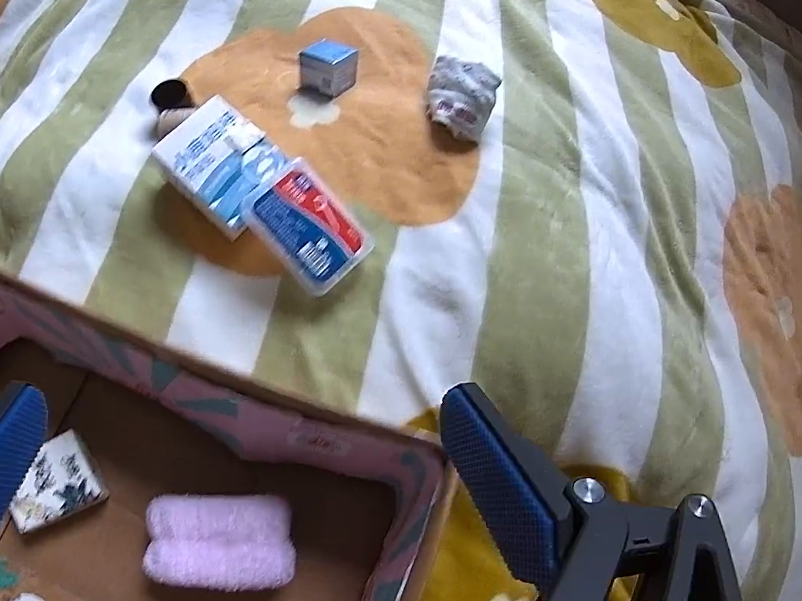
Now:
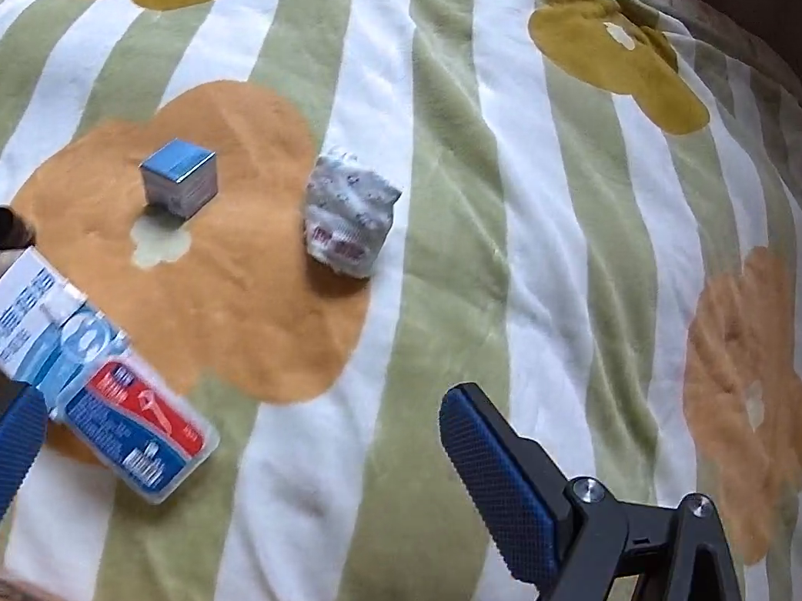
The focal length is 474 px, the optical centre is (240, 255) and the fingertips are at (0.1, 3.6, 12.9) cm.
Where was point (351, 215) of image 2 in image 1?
[467, 91]
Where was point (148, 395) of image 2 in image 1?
[321, 200]
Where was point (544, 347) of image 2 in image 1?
[610, 210]
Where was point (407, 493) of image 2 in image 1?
[522, 288]
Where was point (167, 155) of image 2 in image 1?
[320, 47]
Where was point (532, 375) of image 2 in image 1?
[603, 226]
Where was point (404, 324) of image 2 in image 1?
[507, 174]
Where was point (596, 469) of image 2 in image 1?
[659, 312]
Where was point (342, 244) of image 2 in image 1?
[461, 110]
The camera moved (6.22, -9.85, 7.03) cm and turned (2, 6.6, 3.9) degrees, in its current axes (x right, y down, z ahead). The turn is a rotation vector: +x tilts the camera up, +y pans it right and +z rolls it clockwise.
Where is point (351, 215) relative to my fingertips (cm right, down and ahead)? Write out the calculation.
In image 1: (467, 91)
Lens distortion: too large to triangulate
Depth ≈ 25.8 cm
Right of the camera ≈ 6.2 cm
Down from the camera ≈ -2.2 cm
Offset = (right, down, depth) − fingertips = (6.2, -2.2, 25.8) − (0.1, 3.6, 12.9) = (6.1, -5.8, 12.9) cm
Between the fingers? no
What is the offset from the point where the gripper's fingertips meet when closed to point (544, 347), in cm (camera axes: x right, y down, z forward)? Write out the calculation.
In image 1: (610, 210)
Lens distortion: too large to triangulate
Depth ≈ 24.1 cm
Right of the camera ≈ 18.5 cm
Down from the camera ≈ 5.6 cm
Offset = (right, down, depth) − fingertips = (18.5, 5.6, 24.1) − (0.1, 3.6, 12.9) = (18.4, 2.0, 11.2) cm
Between the fingers? no
